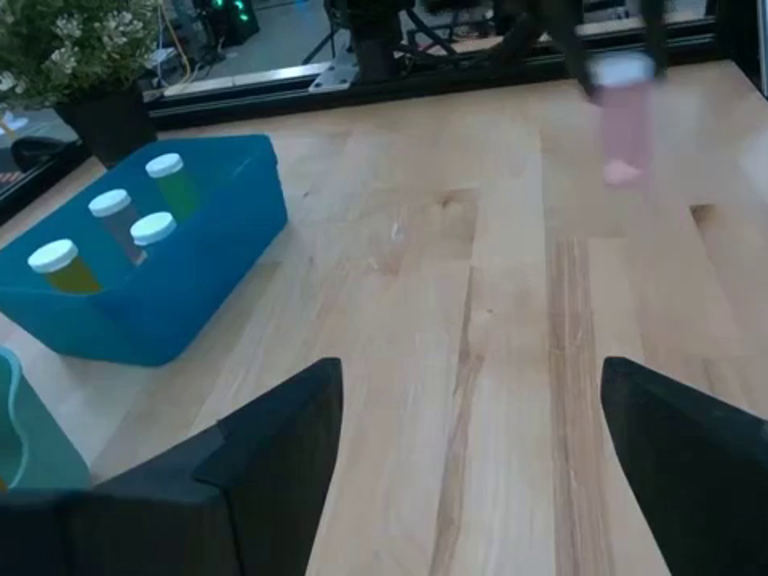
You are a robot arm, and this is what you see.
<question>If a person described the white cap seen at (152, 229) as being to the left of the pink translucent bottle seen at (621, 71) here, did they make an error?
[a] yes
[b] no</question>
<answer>b</answer>
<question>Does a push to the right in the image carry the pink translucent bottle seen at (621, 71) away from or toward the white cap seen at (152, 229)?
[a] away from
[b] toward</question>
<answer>a</answer>
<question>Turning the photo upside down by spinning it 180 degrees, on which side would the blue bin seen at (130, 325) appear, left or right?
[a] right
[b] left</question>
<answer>a</answer>
